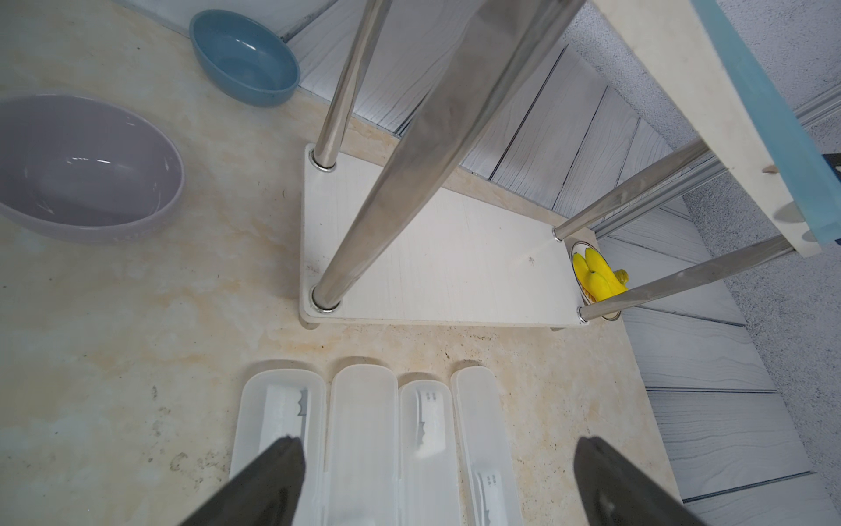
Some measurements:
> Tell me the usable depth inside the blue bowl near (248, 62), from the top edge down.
3.5 cm
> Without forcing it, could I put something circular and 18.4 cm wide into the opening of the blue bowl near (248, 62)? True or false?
False
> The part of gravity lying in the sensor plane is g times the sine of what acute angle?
42°
